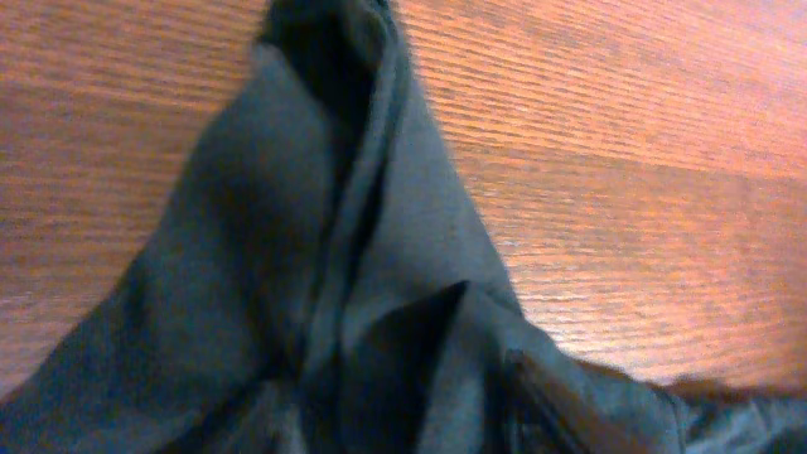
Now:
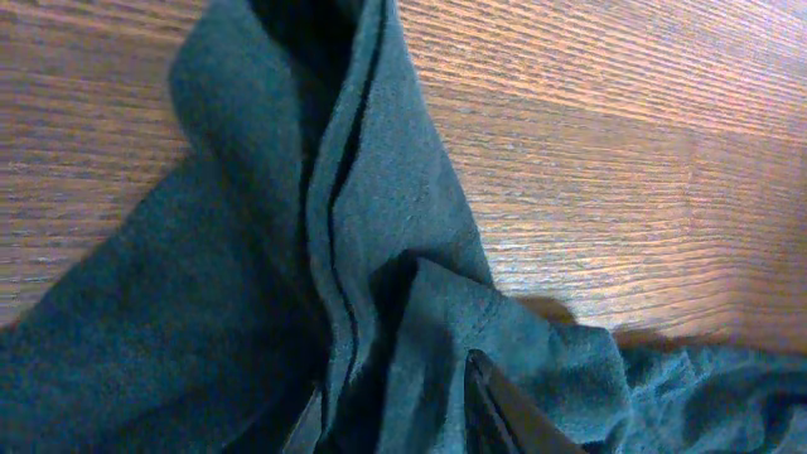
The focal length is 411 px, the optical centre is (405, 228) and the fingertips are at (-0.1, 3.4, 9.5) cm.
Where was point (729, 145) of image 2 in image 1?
[784, 191]
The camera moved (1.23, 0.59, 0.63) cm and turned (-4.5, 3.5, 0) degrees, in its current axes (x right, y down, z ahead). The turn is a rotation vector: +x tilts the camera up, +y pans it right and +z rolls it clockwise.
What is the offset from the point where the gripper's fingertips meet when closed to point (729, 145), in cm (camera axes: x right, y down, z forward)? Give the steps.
Match in image 1: (784, 191)
Lens distortion: small
Without the rotation = (784, 191) rotated by (4.5, -3.5, 0) degrees = (743, 161)
Disparity in y = 161 - 145 = 16 px
Pixels from centre = 161 - 228 = -67 px
Depth = (focal length * move down - pixels from centre * move ahead) / disparity = (411 * 0.59 - (-67) * 0.63) / 16 = (242.49 - (-42.21)) / 16 = 284.7 / 16 = 17.8 cm
Right of the camera ~ 14.2 cm
Down from the camera ~ -3.6 cm
From the fingertips = (right, down, depth) - fingertips = (14.2, -3.6, 17.8) - (-0.1, 3.4, 9.5) = (14.3, -7.0, 8.3) cm
Between the fingers? no
